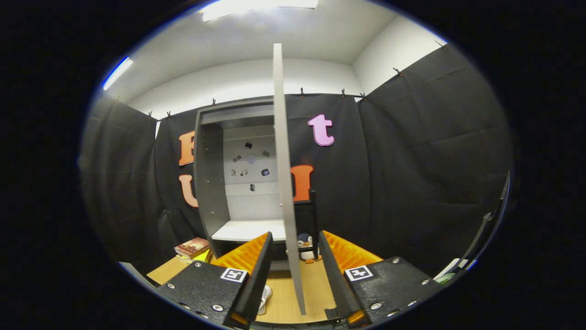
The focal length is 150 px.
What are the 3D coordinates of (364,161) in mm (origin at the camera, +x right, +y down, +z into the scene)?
(511, -82, 1046)

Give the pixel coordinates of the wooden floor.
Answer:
(284, 302)

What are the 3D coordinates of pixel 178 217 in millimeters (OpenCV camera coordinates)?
(-957, 435, 872)

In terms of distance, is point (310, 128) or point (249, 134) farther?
point (310, 128)

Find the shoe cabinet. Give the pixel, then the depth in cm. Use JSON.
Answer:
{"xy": [229, 183], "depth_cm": 75.5}

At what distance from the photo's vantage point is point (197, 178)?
0.479 meters

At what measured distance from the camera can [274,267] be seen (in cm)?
51.5

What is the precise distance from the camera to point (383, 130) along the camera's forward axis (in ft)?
3.215

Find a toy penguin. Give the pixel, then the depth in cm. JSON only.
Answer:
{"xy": [306, 255], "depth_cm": 68.7}

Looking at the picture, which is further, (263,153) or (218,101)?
(218,101)

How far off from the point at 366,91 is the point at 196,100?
1.662 meters

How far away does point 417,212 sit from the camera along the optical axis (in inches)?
28.36

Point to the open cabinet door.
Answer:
(284,183)

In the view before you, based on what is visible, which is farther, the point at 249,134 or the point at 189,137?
the point at 189,137

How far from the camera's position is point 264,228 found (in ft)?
2.003

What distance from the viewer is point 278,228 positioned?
1.980 ft

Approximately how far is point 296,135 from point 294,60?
1106mm

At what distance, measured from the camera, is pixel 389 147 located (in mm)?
941

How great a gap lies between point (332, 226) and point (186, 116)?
1.563m

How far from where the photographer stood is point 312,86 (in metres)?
1.180

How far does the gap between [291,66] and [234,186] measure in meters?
1.446
